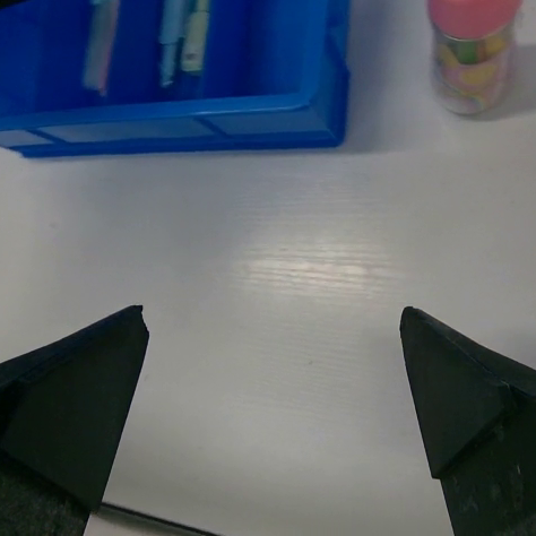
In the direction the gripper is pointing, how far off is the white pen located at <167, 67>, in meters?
0.274 meters
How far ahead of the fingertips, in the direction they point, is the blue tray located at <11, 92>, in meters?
0.301 meters
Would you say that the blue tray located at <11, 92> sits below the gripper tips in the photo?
No
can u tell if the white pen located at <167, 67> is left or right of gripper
Left
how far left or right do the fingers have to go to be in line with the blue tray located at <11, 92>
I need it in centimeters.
25.5 centimeters to the left
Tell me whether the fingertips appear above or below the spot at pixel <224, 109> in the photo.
Below
